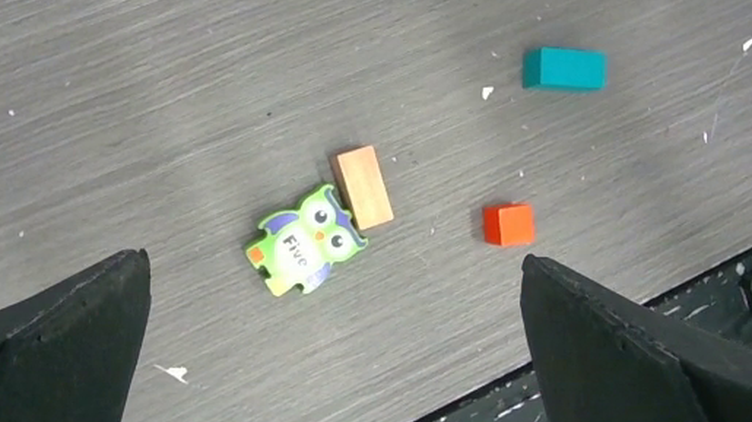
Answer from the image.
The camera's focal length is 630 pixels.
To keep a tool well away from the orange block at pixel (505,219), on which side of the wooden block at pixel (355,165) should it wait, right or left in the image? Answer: left
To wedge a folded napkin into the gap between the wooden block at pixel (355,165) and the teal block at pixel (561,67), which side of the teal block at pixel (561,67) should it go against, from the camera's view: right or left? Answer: left
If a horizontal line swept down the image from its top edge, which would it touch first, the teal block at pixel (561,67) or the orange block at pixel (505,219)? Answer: the teal block
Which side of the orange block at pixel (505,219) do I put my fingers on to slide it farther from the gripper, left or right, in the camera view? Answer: left
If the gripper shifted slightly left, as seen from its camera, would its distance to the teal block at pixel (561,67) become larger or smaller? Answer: larger
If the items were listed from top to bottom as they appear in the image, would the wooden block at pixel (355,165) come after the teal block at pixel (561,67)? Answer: yes
